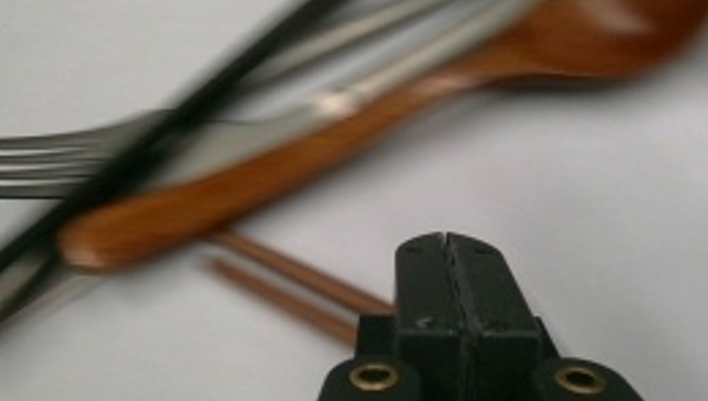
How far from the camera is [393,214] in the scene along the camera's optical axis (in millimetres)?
143

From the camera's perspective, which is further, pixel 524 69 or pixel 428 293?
pixel 524 69

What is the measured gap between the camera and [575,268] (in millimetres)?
129

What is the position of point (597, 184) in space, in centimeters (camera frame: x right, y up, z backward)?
(5.9, 0.4, -14.1)

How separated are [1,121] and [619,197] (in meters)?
0.168

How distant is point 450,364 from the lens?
71 millimetres

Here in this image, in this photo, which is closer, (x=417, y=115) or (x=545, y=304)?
(x=545, y=304)

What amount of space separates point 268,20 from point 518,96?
0.261ft

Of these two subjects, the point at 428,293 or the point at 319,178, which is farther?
the point at 319,178

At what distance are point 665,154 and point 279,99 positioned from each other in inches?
4.02

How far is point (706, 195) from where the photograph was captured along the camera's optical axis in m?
0.136

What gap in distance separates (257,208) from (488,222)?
0.056 meters

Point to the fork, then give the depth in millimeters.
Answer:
[12,162], 160 millimeters

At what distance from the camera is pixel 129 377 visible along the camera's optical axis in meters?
0.126

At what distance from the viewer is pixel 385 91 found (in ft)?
0.516

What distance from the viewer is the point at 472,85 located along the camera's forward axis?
149 millimetres

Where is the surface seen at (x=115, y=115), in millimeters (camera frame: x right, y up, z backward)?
(-66, 23, -169)

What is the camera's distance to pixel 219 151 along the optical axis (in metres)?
0.154
